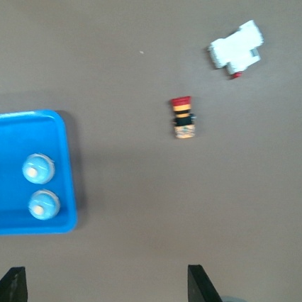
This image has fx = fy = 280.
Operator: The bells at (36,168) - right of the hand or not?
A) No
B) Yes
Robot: A) No
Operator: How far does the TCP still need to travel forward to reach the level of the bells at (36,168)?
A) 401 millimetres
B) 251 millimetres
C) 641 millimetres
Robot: A) 401 millimetres
